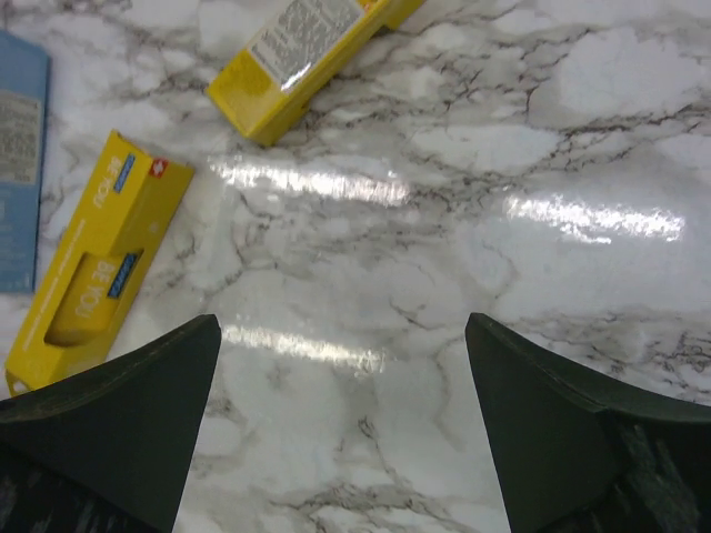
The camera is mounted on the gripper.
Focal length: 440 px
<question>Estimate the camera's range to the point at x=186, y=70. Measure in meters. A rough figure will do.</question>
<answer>0.26 m</answer>
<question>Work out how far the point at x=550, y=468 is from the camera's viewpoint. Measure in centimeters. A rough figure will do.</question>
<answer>9 cm</answer>
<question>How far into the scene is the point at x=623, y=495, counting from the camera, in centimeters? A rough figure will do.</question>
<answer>6 cm</answer>
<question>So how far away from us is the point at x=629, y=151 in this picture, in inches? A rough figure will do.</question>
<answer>9 in</answer>
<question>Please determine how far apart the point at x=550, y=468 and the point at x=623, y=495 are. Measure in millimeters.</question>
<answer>23 mm</answer>
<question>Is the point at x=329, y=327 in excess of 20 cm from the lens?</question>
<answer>yes</answer>
